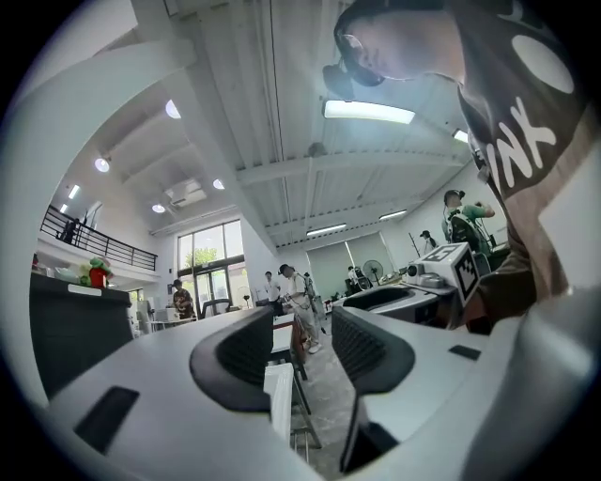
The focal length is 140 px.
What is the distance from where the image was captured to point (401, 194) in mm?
3630

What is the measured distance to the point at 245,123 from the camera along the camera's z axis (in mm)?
1114

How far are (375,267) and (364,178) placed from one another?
9.978 feet

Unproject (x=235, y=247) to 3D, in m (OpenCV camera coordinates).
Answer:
(-2.484, 0.242, 4.956)

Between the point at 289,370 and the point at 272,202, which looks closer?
the point at 289,370

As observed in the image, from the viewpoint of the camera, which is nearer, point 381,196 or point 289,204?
point 289,204

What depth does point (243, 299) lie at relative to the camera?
421.0 centimetres

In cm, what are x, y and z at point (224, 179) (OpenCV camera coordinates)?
(-89.4, -70.5, 144.7)

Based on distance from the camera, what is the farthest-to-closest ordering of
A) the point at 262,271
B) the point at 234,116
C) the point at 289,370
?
the point at 262,271, the point at 234,116, the point at 289,370

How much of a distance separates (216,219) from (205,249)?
1.266 meters

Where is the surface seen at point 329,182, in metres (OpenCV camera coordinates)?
(0.463, -1.020, 2.360)

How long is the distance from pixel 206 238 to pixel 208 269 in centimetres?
128.2

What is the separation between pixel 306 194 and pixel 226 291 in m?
4.189

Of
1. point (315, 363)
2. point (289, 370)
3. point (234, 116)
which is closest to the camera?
point (289, 370)

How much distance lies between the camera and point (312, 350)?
219.3cm

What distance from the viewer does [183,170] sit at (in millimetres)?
3790

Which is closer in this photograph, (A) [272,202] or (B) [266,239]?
(A) [272,202]

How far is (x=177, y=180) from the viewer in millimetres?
4005

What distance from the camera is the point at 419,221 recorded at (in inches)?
173.11

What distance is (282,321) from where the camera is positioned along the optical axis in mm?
1867

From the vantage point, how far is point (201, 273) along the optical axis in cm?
461.5

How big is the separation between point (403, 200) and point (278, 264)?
4.604 meters

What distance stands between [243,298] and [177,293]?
79.33 inches
